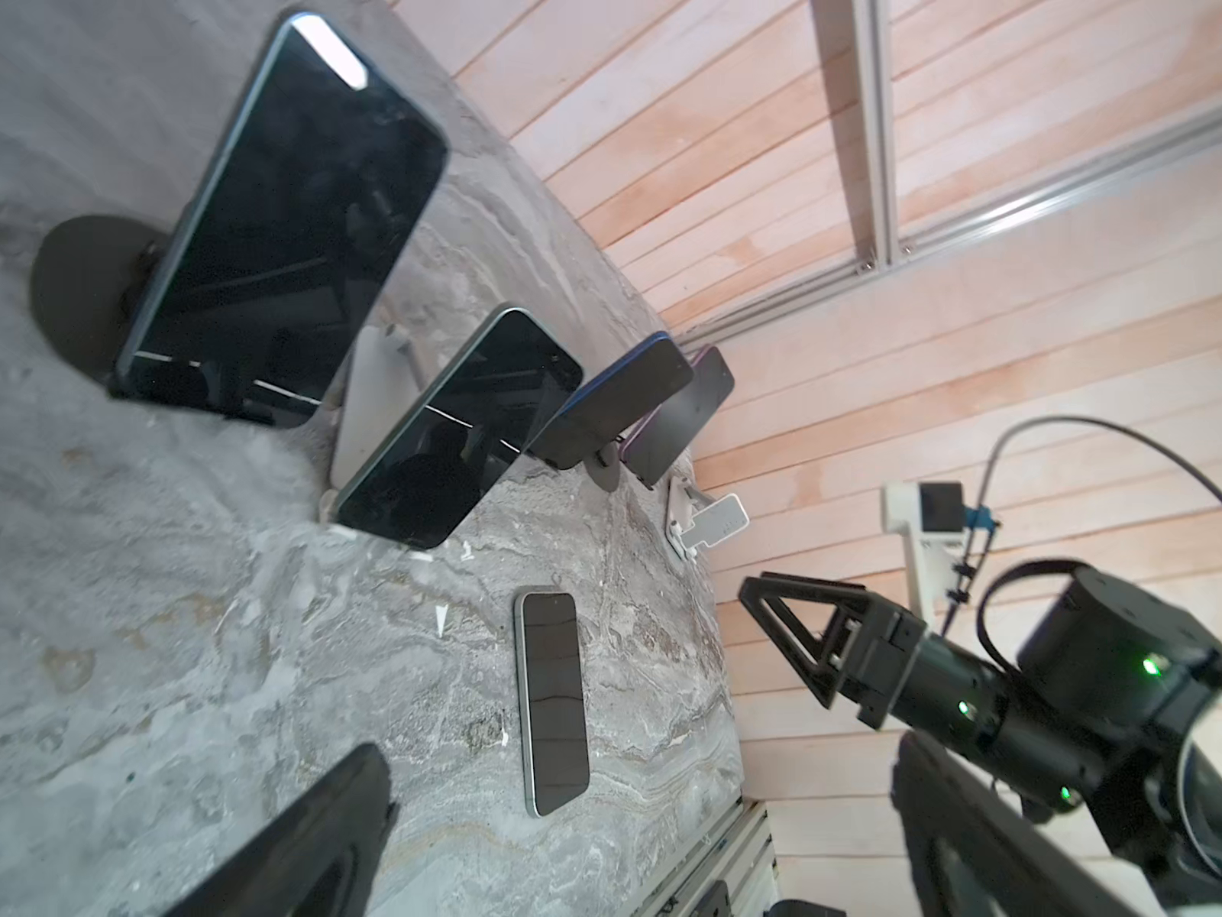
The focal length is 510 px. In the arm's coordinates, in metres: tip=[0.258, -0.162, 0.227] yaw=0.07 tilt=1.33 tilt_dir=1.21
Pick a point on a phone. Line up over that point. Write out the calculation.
Phone: at (301, 215)
Going straight down, the gripper lands at: (101, 822)
Offset right in the image ≈ -0.062 m (as if seen from straight overhead; perspective puts the point's pixel right of the landing spot)
Offset up in the image ≈ 0.180 m
Image right, in the arm's axes = (cos(yaw), sin(yaw)) = (cos(0.07), sin(0.07)) = (0.998, 0.070)
Image up, in the arm's axes = (-sin(yaw), cos(yaw)) = (-0.070, 0.998)
Move = offset right × image right + offset up × image up = -0.062 × (0.998, 0.070) + 0.180 × (-0.070, 0.998) = (-0.074, 0.175) m
New position = tip + move = (0.258, -0.162) + (-0.074, 0.175) = (0.184, 0.013) m
Distance to move = √((-0.074)² + 0.175²) = 0.190 m
Lined up already (within 0.02 m)? 0.190 ≥ 0.02, so no
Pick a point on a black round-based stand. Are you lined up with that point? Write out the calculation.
Black round-based stand: at (98, 256)
Going straight down, the gripper lands at: (101, 822)
Offset right in the image ≈ -0.093 m
Offset up in the image ≈ 0.188 m
Image right, in the arm's axes = (cos(yaw), sin(yaw)) = (cos(0.07), sin(0.07)) = (0.998, 0.070)
Image up, in the arm's axes = (-sin(yaw), cos(yaw)) = (-0.070, 0.998)
Move = offset right × image right + offset up × image up = -0.093 × (0.998, 0.070) + 0.188 × (-0.070, 0.998) = (-0.106, 0.181) m
New position = tip + move = (0.258, -0.162) + (-0.106, 0.181) = (0.152, 0.019) m
Distance to move = √((-0.106)² + 0.181²) = 0.210 m
Lined up (within 0.02 m)? 0.210 ≥ 0.02, so no
